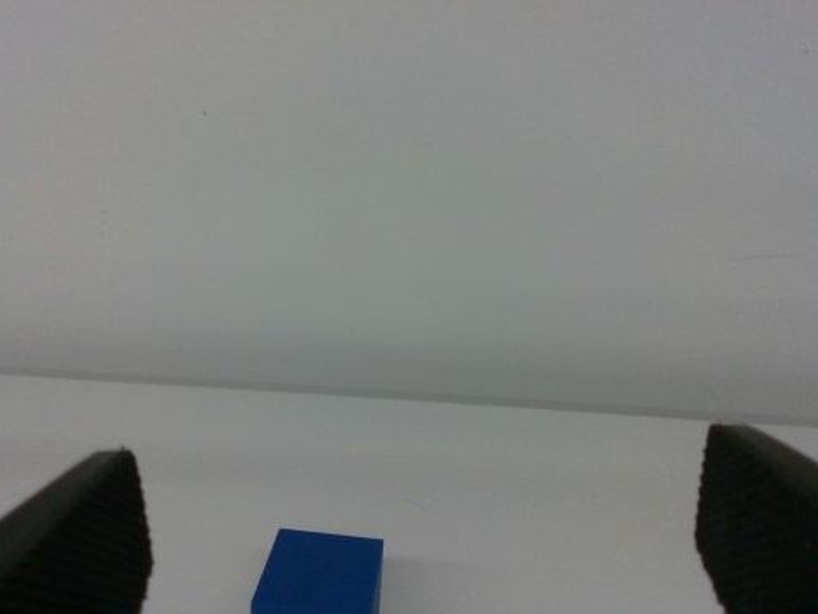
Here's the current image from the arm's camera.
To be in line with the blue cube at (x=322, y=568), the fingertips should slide 4.1 cm left.
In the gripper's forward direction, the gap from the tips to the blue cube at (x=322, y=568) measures 20.7 cm.
